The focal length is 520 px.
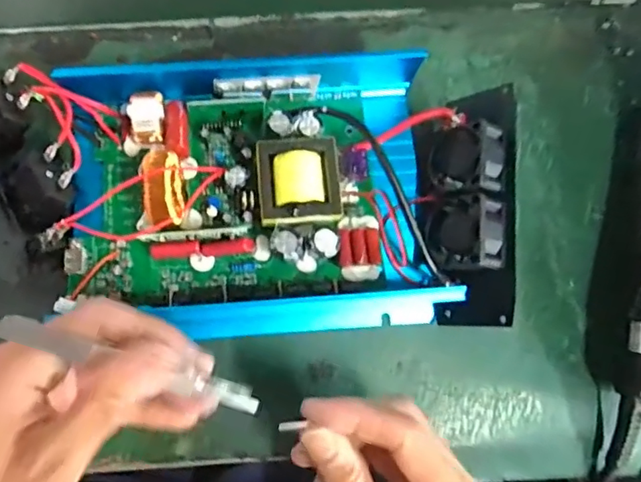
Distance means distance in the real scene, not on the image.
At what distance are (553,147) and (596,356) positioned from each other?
0.431 feet

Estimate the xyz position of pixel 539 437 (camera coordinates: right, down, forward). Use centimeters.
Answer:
(12.4, 11.1, 33.2)

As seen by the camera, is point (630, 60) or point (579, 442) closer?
point (579, 442)

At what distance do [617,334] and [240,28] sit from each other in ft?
0.972

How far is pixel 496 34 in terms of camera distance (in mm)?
365

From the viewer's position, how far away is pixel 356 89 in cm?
32.8

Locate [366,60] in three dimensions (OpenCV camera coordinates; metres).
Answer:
(0.028, -0.112, 0.314)

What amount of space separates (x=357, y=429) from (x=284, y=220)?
0.108 metres

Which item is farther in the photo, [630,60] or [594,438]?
[630,60]

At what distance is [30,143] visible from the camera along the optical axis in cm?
28.1

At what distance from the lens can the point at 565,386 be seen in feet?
1.090

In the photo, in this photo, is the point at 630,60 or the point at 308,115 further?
the point at 630,60

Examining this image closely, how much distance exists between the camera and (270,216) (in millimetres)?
282

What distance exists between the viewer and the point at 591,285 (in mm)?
350

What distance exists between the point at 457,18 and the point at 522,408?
0.254m

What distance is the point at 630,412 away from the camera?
0.320 meters

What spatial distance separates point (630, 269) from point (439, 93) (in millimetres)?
153

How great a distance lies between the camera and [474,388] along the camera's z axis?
13.20 inches

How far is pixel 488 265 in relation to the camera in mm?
288

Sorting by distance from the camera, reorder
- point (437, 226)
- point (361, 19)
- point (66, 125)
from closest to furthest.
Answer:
1. point (66, 125)
2. point (437, 226)
3. point (361, 19)

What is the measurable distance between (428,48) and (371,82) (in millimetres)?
62

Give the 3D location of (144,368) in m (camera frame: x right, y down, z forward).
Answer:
(-0.070, 0.050, 0.202)

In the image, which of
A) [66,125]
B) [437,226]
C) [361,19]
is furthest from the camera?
[361,19]
